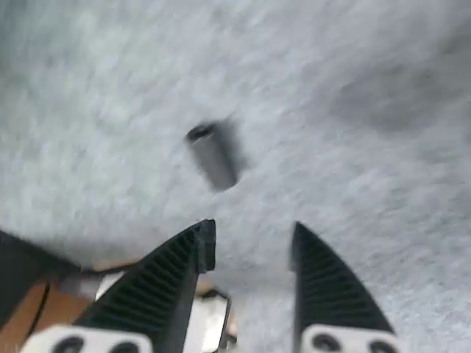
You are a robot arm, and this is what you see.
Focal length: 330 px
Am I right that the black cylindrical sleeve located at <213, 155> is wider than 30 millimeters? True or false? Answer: False
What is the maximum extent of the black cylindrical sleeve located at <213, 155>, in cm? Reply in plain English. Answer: Tip to tip, the black cylindrical sleeve located at <213, 155> measures about 3.7 centimeters.
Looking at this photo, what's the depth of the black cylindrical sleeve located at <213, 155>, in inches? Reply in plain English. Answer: In camera coordinates, the black cylindrical sleeve located at <213, 155> has a depth of 6.7 inches.
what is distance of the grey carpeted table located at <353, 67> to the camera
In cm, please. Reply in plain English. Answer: From where the picture was taken, the grey carpeted table located at <353, 67> is about 15.4 centimeters away.
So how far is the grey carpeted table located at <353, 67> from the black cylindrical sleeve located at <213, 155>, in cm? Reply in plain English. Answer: A string stretched from the grey carpeted table located at <353, 67> to the black cylindrical sleeve located at <213, 155> would measure 7.9 centimeters.
